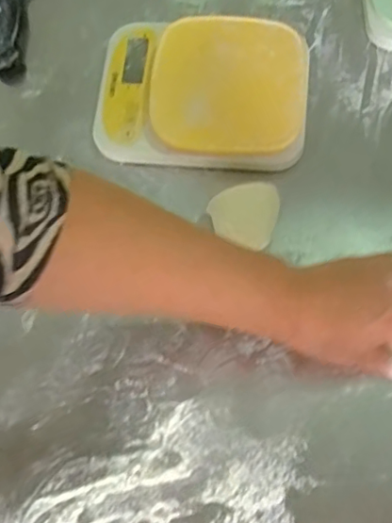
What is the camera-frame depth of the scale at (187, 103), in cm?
53.1
